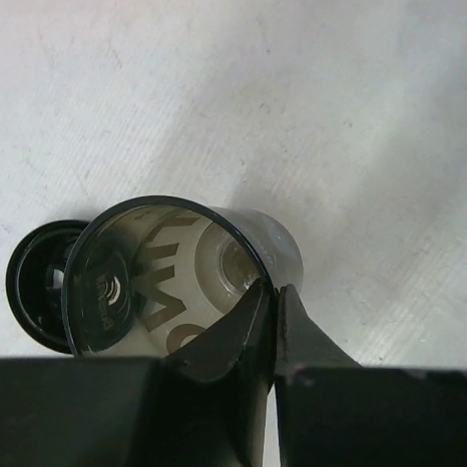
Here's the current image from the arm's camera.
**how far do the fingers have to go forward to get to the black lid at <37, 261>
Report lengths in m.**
0.071 meters

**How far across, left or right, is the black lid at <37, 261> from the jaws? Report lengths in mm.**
162 millimeters left

